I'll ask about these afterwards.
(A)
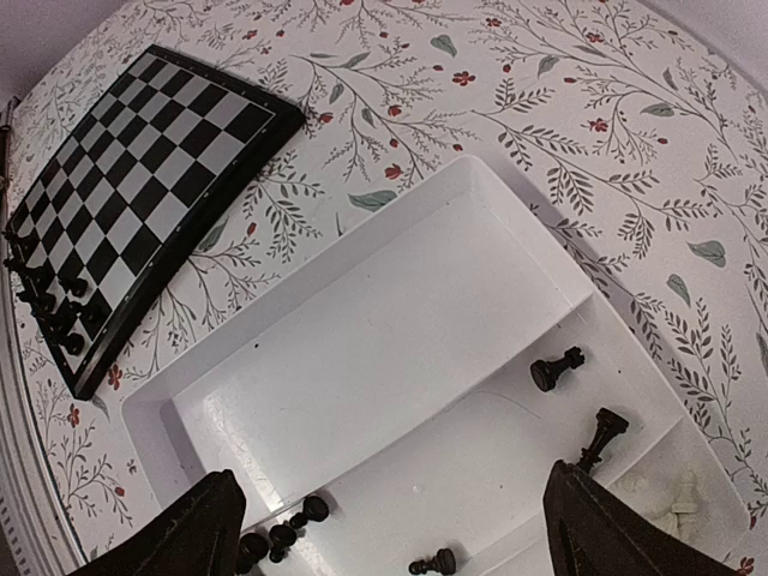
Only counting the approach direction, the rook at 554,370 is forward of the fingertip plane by 3.8 inches.
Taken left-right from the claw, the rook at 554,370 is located 3.4 inches to the right.
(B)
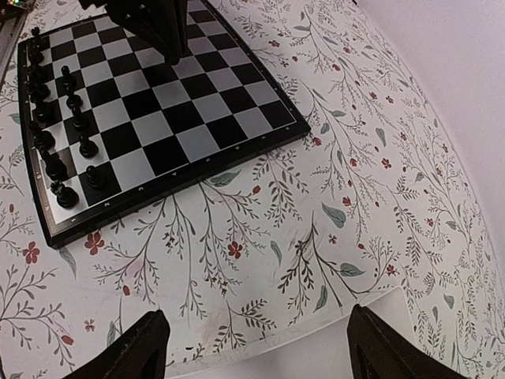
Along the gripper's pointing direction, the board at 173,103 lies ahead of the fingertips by 7.8 inches.
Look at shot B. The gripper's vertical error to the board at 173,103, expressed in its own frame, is 2.2 inches up.
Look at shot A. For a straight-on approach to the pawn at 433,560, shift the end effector 0.9 inches to the right and 4.7 inches down.
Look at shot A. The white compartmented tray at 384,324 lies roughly 5.6 inches from the fingertips.
